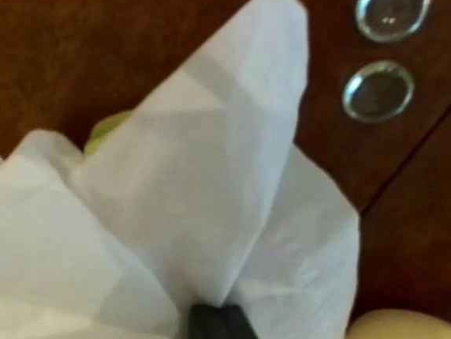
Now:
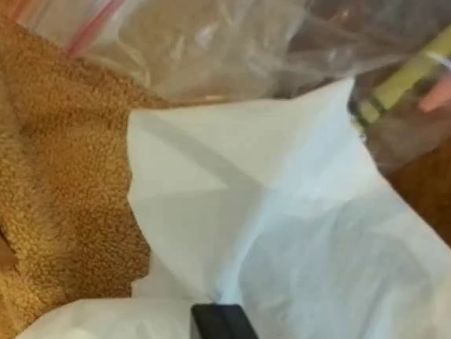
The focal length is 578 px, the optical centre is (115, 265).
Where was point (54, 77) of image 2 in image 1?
out of view
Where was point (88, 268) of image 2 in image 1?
out of view
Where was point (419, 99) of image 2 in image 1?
out of view
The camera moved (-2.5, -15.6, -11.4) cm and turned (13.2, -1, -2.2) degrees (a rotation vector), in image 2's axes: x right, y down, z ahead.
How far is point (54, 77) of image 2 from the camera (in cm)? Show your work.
In image 1: out of view, so can't triangulate
Estimated depth ≈ 20.9 cm
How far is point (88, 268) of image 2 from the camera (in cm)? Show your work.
In image 1: out of view, so can't triangulate
Estimated depth ≈ 24.0 cm
